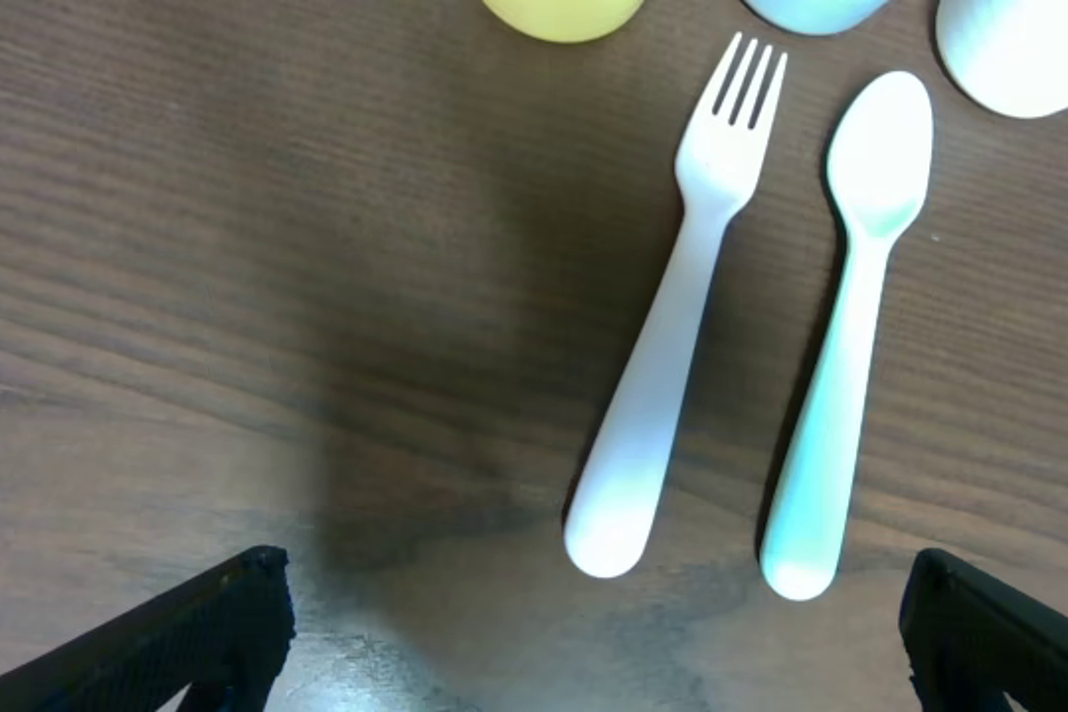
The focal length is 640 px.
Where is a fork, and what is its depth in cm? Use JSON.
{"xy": [726, 141], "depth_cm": 19.3}
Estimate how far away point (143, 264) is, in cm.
16.6
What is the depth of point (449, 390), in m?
0.174
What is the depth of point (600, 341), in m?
0.182
